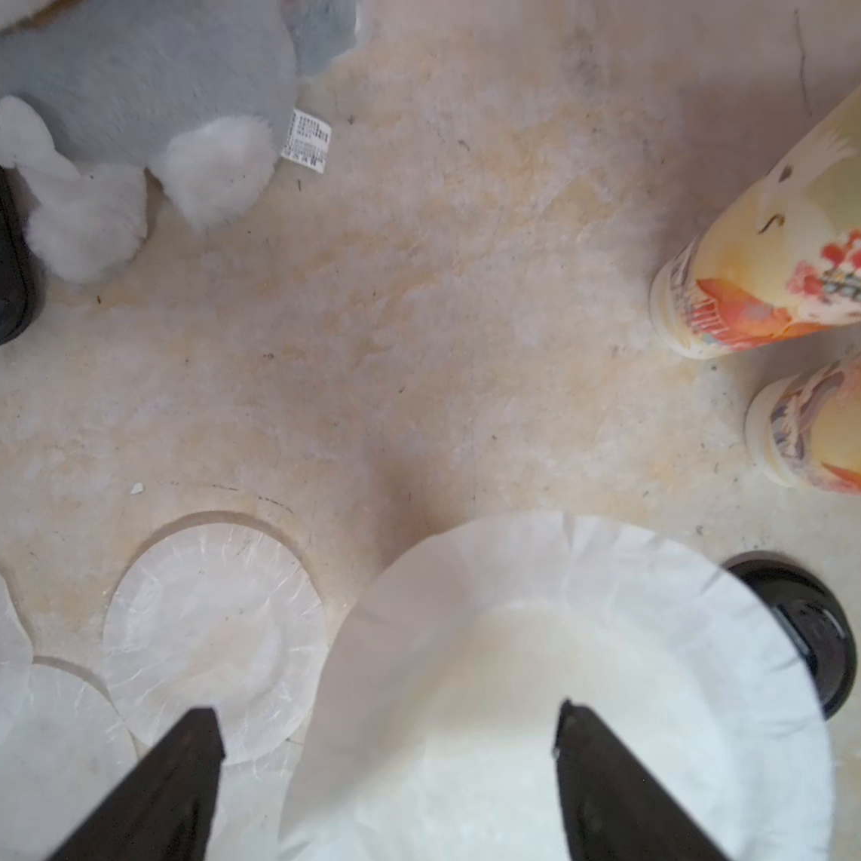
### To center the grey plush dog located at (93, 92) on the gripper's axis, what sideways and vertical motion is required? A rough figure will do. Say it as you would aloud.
eleven centimetres left / eleven centimetres up

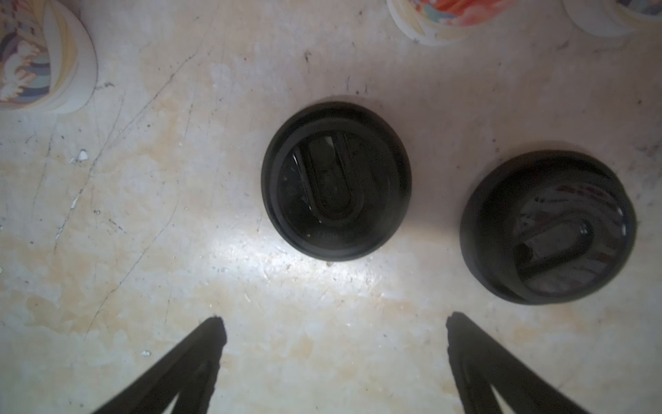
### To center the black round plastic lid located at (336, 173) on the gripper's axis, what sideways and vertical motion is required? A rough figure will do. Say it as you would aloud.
zero centimetres right / four centimetres up

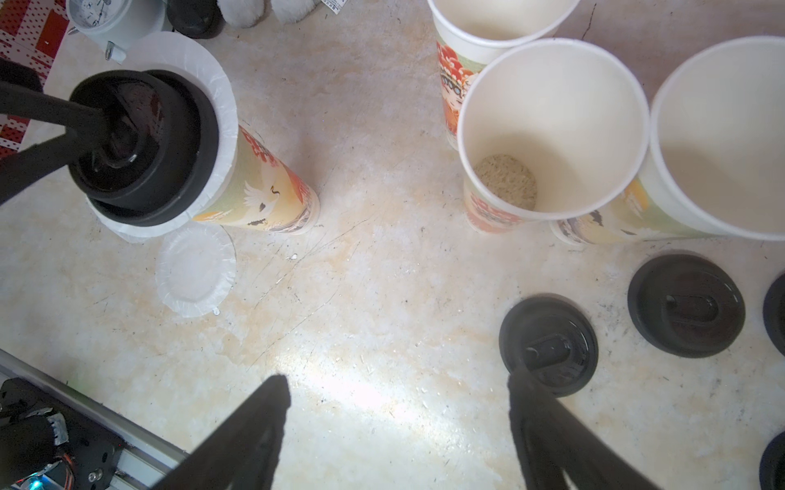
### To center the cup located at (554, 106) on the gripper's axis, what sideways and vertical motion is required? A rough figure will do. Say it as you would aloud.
nine centimetres right / eight centimetres up

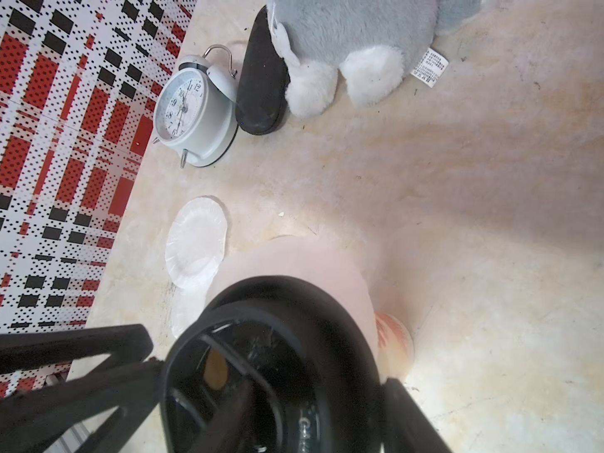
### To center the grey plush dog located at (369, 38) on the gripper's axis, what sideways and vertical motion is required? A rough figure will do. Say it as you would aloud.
four centimetres right / thirteen centimetres up

